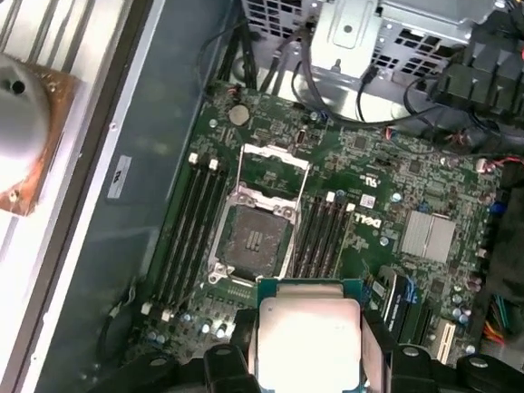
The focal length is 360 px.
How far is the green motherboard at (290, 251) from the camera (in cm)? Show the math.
Real size ≈ 30.7 cm
Opposite edges: (166, 218), (471, 301)
Apparent size = √((471 − 166)² + (301 − 218)²) = 316 px
Depth = focal length × real size ÷ apparent size = 360 × 30.7 ÷ 316 = 35.0 cm
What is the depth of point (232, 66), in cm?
38.2
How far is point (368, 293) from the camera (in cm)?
32.7
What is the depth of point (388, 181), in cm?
35.4
